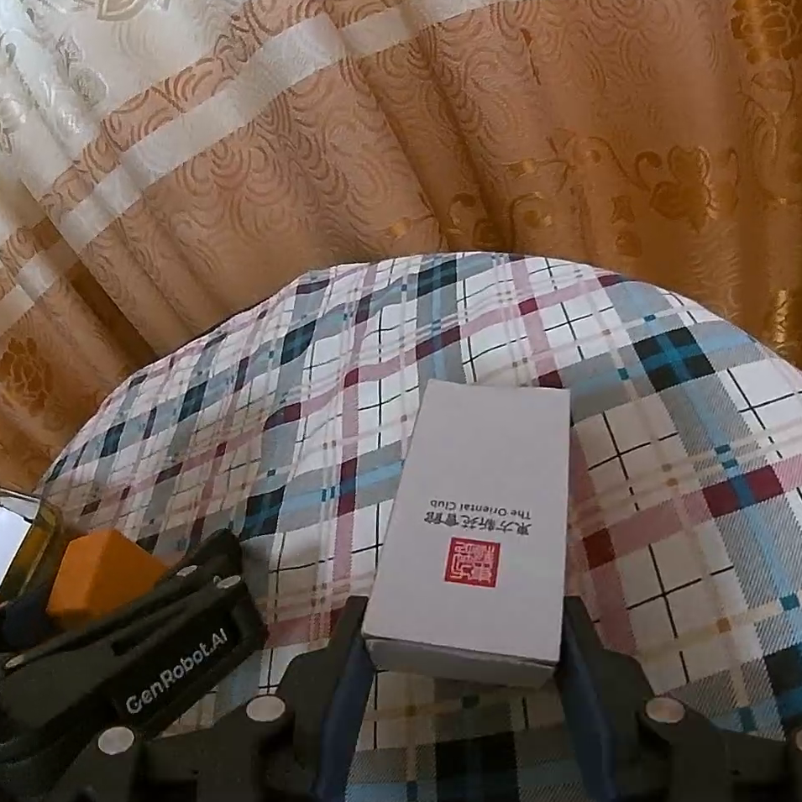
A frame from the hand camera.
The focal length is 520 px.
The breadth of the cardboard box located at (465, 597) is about 40 millimeters.
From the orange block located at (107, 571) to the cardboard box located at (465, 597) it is 152 millimeters.
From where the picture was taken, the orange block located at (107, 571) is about 165 millimeters away.
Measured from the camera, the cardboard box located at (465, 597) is 105 millimeters away.
